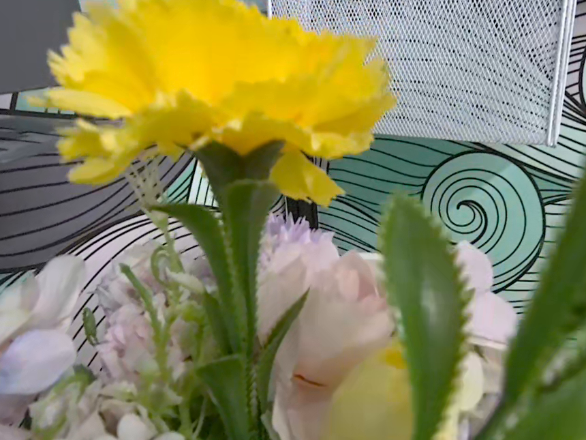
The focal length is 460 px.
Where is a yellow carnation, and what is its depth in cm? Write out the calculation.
Location: (176, 61)
Endpoints: (53, 73), (392, 104)
Apparent size = √((392 - 53)² + (104 - 73)²) = 340 px
Actual size ≈ 6.0 cm
Depth = focal length · actual size / apparent size = 460 · 6.0 / 340 = 8.1 cm
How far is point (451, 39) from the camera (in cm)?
37.9
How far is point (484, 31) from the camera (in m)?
0.365
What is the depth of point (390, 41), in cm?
40.2
